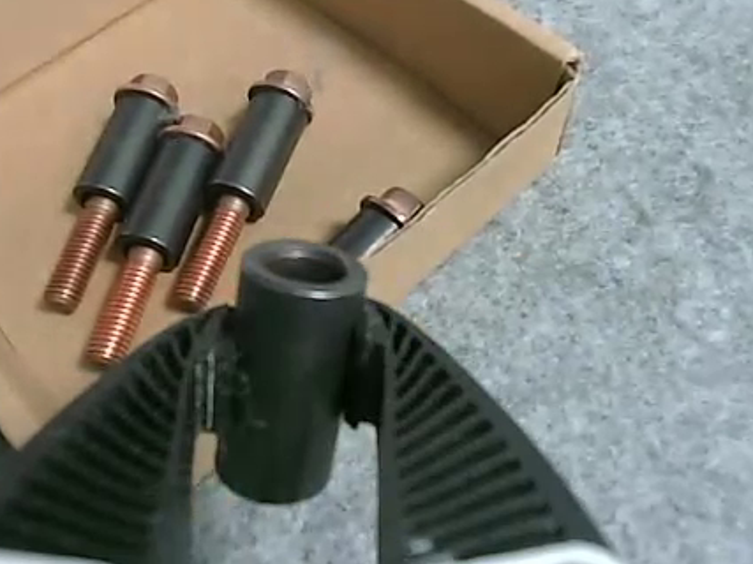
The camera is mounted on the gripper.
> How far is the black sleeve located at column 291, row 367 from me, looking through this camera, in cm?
~11.5 centimeters
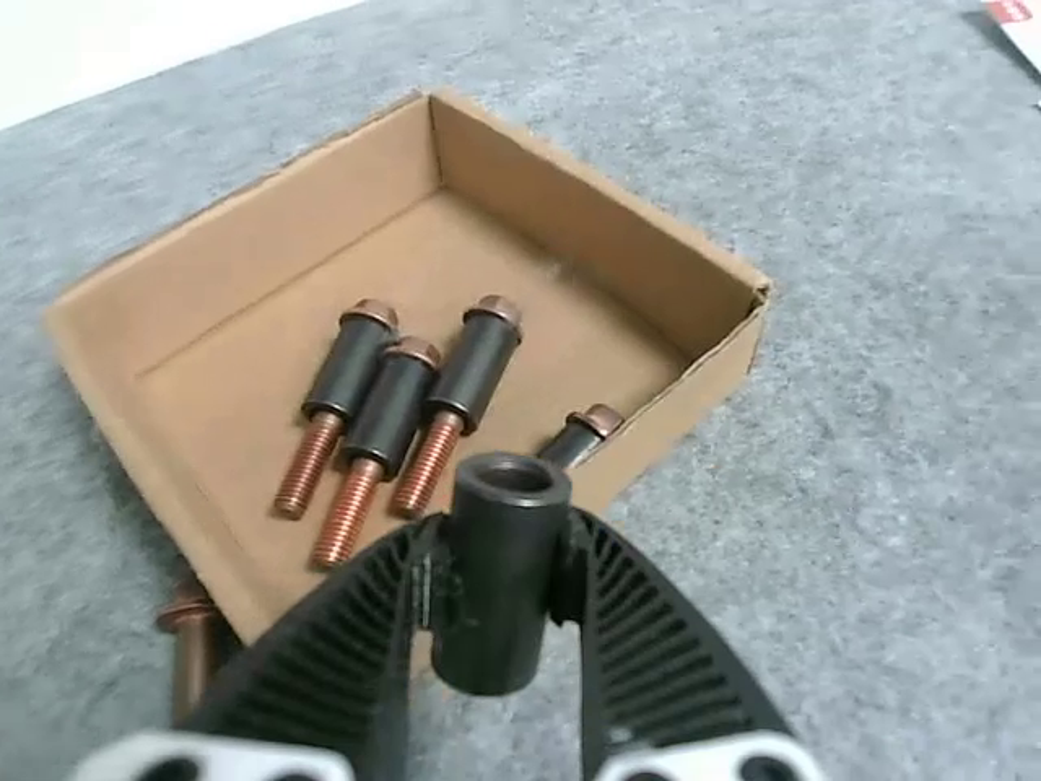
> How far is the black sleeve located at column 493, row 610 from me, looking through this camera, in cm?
~11.8 centimeters
